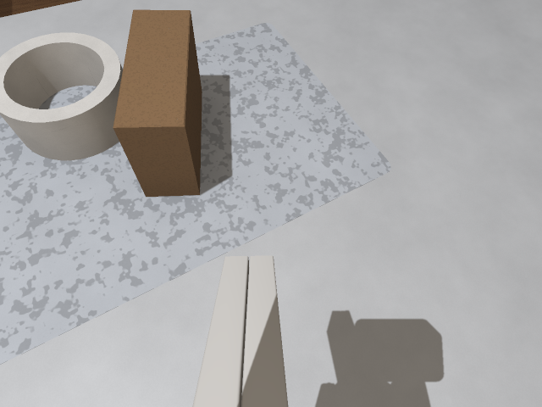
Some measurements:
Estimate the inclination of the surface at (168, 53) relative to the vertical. 90 degrees.
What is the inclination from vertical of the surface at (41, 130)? 0 degrees.
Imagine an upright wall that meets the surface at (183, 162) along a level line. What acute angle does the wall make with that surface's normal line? 90 degrees.
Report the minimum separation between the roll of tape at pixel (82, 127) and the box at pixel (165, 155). 2 cm.
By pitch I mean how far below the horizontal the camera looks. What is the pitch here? 61 degrees.
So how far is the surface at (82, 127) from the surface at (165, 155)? 9 cm.
